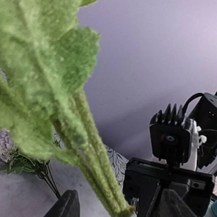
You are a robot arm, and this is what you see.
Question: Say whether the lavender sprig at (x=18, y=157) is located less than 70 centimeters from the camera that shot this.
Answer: yes

